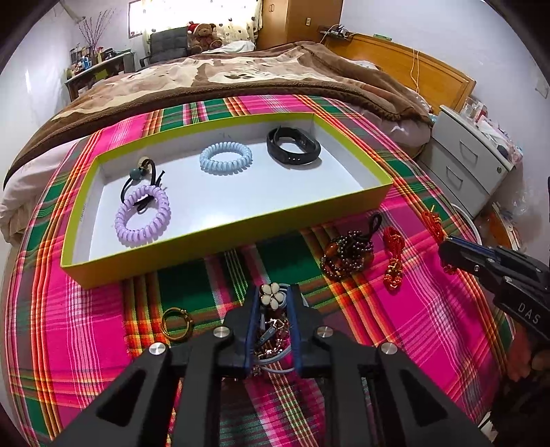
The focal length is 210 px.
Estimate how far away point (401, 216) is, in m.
0.192
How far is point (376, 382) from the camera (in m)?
0.056
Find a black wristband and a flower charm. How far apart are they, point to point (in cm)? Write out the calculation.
Black wristband: pixel (302, 138), depth: about 22.9 cm
Flower charm: pixel (272, 297), depth: about 11.9 cm
Gap in the image plane: about 15.5 cm
Depth gap = 22.9 - 11.9 = 11.0 cm
Total distance = sqrt(gap in the image plane^2 + depth gap^2) = sqrt(15.5^2 + 11.0^2) = 19.0 cm
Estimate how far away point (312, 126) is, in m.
0.251
